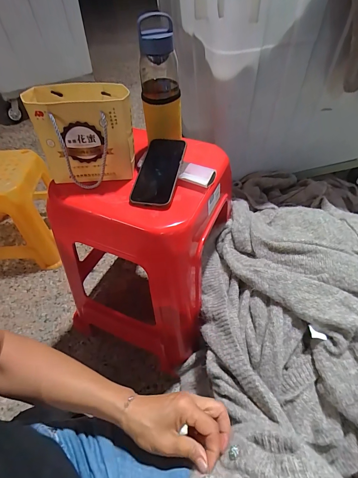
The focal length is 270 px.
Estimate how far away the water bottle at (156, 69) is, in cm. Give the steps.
Opposite edges: (153, 11), (165, 139)
True span ≈ 25.4 cm
Apparent span = √((165 - 153)² + (139 - 11)²) = 129 px
Depth = focal length · true span / apparent span = 270 · 25.4 / 129 = 53.2 cm
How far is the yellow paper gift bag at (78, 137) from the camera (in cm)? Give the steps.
Opposite edges: (21, 101), (130, 101)
True span ≈ 20.1 cm
Apparent span = 130 - 21 = 109 px
Depth = focal length · true span / apparent span = 270 · 20.1 / 109 = 49.8 cm
